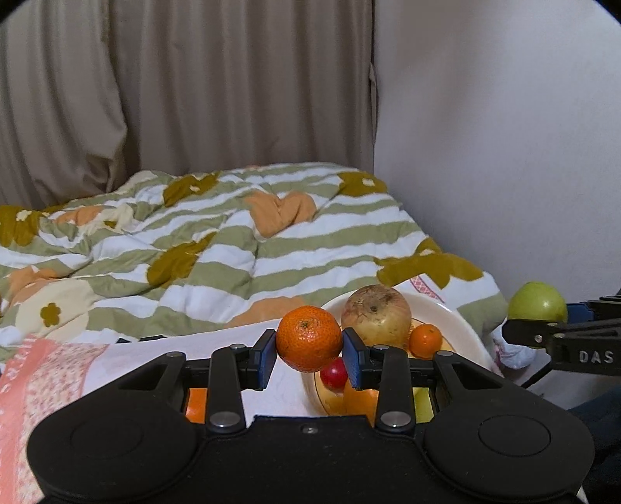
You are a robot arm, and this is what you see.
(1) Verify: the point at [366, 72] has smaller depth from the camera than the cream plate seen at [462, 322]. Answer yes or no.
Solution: no
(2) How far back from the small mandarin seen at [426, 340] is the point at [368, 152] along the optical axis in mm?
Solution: approximately 991 mm
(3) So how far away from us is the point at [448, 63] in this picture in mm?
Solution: approximately 653 mm
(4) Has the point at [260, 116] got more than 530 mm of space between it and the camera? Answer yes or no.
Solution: yes
